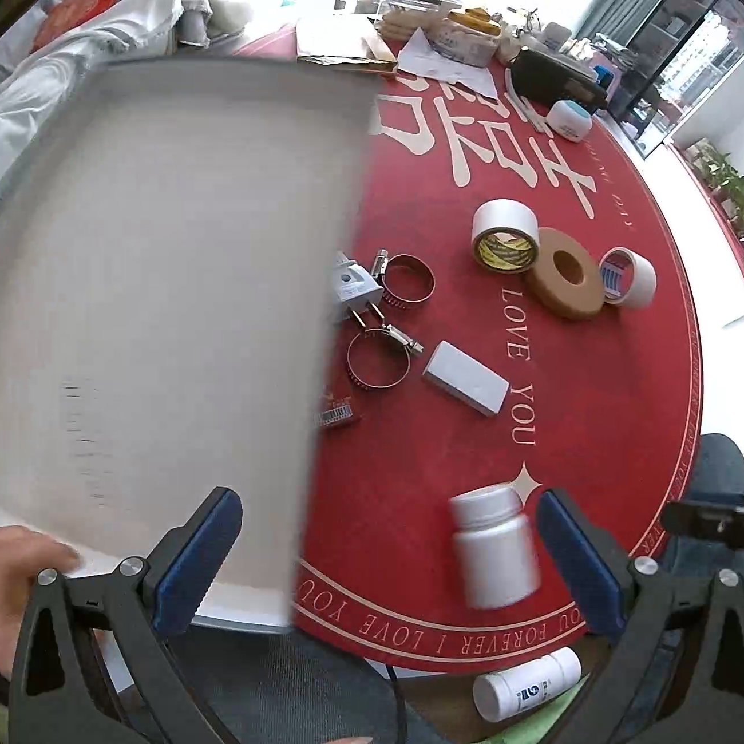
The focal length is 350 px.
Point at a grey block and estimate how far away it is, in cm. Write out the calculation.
Location: (466, 378)
Endpoints: (430, 357), (503, 401)
Span in the image = √((503 − 430)² + (401 − 357)²) = 85 px
True span ≈ 5.2 cm
Depth = focal length × true span ÷ span in the image = 350 × 5.2 ÷ 85 = 21.4 cm
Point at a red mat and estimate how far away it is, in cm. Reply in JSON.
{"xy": [597, 401], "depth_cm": 23.6}
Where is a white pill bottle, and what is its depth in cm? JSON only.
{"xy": [493, 550], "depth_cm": 16.7}
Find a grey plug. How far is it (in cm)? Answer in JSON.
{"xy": [352, 284], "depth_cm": 19.6}
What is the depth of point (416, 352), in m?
0.211
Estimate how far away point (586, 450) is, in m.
0.223
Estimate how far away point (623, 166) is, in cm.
39.4
